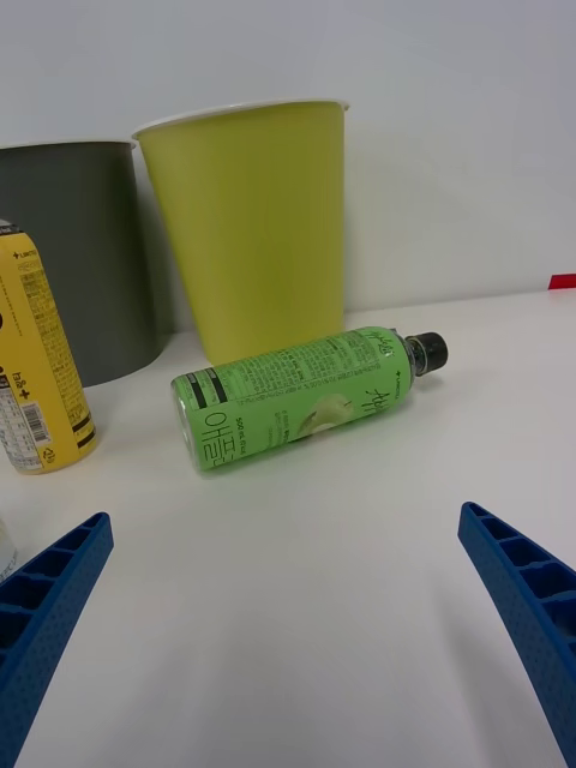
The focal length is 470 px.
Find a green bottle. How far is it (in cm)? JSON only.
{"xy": [301, 396], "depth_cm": 30.4}
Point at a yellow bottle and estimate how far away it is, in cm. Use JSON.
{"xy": [36, 361], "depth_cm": 31.2}
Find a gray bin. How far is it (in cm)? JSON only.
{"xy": [71, 263], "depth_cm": 44.0}
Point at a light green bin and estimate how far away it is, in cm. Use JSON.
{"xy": [258, 228], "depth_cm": 41.1}
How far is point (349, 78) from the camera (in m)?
0.508
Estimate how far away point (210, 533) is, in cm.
25.8
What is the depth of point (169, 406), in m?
0.421
